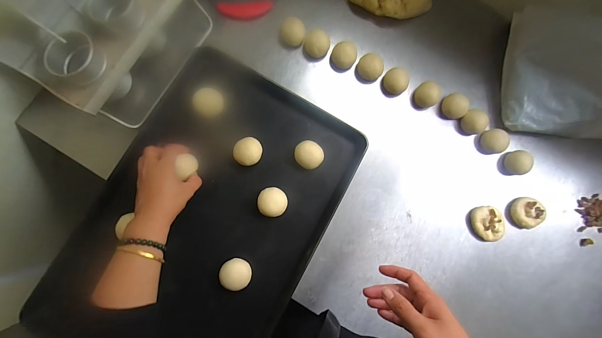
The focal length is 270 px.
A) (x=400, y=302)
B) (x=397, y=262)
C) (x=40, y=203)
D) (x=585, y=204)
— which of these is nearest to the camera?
(x=400, y=302)

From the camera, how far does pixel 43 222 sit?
0.706 metres

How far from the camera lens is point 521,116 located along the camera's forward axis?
22.35 inches

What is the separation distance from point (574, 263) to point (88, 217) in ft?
3.335

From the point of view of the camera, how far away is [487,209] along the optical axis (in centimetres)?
57.4

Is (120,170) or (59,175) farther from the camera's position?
(59,175)

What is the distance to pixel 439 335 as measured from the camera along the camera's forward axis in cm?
30.0

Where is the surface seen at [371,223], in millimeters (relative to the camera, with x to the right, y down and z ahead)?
(147, 115, 554)

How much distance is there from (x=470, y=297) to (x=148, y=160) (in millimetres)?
700

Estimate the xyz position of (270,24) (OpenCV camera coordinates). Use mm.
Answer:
(-69, -328, 601)

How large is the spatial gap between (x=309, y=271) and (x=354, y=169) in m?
0.227

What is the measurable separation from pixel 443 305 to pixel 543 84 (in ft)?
1.735

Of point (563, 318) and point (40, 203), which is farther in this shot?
point (40, 203)

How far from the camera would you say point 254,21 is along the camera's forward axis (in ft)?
1.967

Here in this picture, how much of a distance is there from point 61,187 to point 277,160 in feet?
1.998

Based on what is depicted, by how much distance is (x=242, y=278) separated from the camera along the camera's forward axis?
0.497m

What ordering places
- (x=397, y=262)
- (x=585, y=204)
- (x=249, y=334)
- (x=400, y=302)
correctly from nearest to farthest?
(x=400, y=302) → (x=249, y=334) → (x=397, y=262) → (x=585, y=204)

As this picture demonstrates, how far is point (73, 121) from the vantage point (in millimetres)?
502

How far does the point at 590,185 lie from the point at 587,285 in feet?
0.753

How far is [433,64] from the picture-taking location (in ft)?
1.998

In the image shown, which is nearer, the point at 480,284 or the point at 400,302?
the point at 400,302

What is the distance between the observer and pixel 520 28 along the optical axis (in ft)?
1.900

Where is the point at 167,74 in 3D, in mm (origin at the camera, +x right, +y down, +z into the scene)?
(-293, -206, 579)
